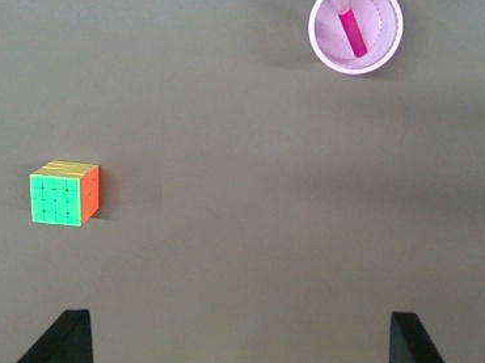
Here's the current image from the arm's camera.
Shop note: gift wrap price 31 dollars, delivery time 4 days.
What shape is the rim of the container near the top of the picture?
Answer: The rim is round.
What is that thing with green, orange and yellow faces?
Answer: It's a puzzle cube, like a Rubik's cube.
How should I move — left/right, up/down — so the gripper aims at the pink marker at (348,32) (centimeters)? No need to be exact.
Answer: right: 9 centimeters, up: 15 centimeters
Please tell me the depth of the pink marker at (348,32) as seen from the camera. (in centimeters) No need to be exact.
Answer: around 52 centimeters
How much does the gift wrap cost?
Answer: The gift wrap costs 31 dollars.
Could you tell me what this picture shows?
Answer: It's a view from above of a plain grey-brown surface with a colourful puzzle cube on the left, a round container holding a pink object at the top, and two dark gripper fingers at the bottom edge.
